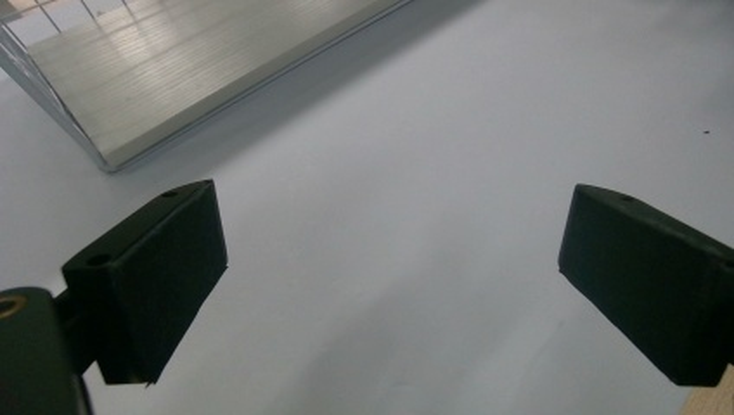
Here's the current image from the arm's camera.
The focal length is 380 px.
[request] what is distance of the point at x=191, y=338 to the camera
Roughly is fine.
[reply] 0.16 m
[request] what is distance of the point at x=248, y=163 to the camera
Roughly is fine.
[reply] 0.21 m
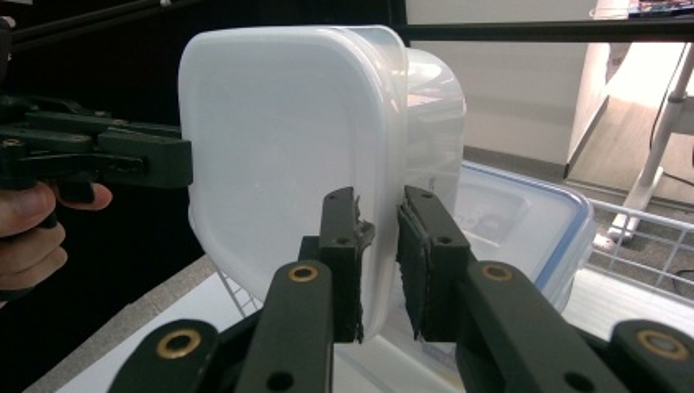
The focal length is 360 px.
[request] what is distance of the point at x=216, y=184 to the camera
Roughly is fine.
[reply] 0.19 m
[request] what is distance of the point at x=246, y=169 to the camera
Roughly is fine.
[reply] 0.17 m
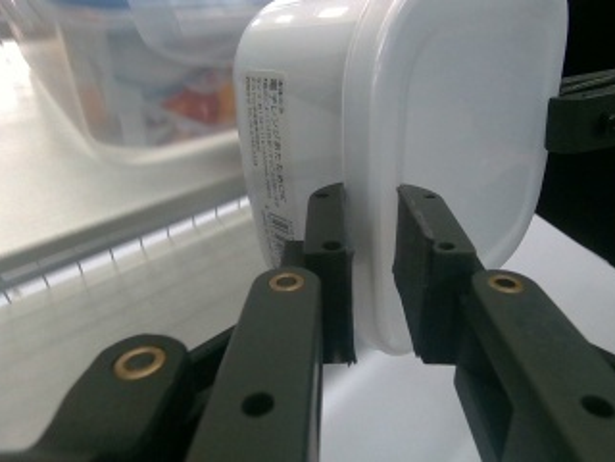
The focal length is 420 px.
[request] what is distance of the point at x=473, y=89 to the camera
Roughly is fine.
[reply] 0.15 m
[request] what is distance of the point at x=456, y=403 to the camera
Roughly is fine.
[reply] 0.34 m
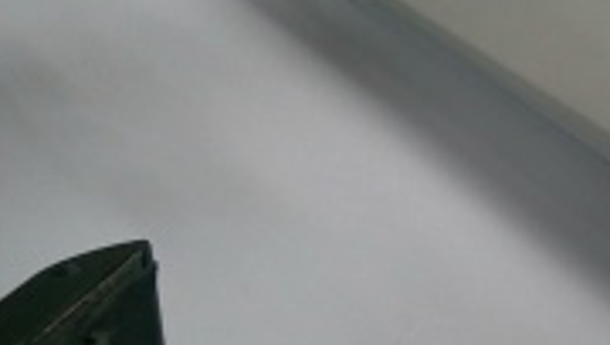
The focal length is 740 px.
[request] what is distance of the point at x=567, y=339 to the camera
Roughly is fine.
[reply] 0.21 m
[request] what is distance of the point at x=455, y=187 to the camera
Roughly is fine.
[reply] 0.26 m
